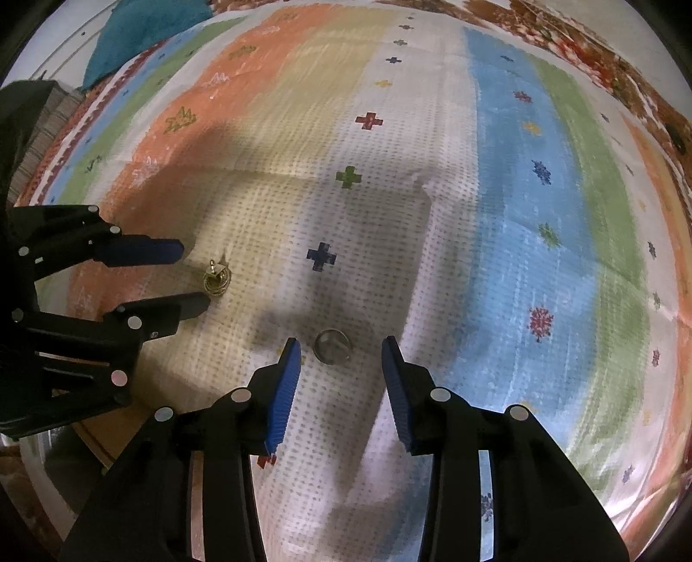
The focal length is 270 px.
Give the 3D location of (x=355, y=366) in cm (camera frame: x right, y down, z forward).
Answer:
(0.5, 4.2, 12.9)

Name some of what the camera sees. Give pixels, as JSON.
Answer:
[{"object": "teal cloth", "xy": [143, 34]}, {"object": "silver ring", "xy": [331, 346]}]

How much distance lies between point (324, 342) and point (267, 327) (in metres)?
0.032

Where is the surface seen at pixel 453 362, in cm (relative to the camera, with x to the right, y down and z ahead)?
(5.6, 4.1, 12.6)

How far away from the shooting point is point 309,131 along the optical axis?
0.575 ft

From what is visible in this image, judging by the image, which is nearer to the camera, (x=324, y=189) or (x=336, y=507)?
(x=336, y=507)

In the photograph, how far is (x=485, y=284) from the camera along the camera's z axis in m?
0.135

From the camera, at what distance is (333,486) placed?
0.360 feet

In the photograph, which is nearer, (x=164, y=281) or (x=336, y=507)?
(x=336, y=507)

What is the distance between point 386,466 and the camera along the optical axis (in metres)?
0.112

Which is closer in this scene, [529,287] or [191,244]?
[529,287]

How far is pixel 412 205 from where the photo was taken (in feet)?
0.490

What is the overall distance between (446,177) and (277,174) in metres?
0.112

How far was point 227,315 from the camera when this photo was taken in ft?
0.465

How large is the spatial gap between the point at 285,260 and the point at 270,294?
2.1 cm

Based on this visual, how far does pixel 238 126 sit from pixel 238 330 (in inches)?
6.59

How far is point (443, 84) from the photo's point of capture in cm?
18.4

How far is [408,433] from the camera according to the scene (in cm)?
6.9
